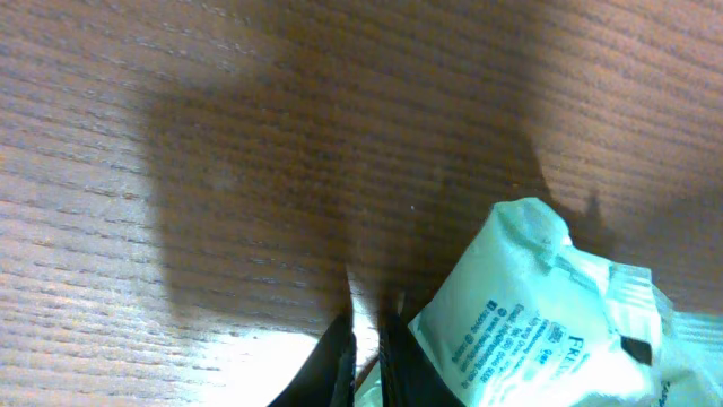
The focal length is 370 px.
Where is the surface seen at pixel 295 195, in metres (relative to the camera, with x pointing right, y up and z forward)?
(-0.015, 0.002, 0.083)

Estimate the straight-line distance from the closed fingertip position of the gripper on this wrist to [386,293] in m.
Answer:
0.012

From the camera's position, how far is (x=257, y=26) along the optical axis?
2.78 inches

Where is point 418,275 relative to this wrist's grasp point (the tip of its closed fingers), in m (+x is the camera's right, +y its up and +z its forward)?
(0.015, 0.015, 0.000)

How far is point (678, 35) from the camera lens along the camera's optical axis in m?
0.087

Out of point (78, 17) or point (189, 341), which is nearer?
point (78, 17)

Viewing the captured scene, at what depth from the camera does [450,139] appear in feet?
0.279

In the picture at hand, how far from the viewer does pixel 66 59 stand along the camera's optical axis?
0.219ft

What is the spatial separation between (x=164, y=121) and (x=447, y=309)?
7.6 centimetres

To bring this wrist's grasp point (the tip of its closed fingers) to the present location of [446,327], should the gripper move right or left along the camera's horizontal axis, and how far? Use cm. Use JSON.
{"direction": "right", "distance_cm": 2.1}

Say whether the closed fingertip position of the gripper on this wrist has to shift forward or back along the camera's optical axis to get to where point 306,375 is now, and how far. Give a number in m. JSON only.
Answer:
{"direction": "back", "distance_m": 0.032}

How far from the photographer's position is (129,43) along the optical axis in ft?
0.222

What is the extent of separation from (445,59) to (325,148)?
3.2 cm

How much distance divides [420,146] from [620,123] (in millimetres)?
53

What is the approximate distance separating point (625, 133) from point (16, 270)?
5.72 inches

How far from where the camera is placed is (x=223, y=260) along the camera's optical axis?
0.277 ft

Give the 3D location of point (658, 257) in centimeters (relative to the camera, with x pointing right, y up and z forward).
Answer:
(8.8, -1.6, 10.9)

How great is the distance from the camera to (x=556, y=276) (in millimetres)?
84

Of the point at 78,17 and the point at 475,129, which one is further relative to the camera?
the point at 475,129

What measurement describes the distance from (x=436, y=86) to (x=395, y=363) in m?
0.058

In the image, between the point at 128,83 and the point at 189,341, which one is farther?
the point at 189,341

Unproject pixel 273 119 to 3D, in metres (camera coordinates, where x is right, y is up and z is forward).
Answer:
(-0.019, 0.018, 0.077)

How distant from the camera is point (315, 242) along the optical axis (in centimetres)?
8.7

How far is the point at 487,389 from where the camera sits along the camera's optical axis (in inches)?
3.25
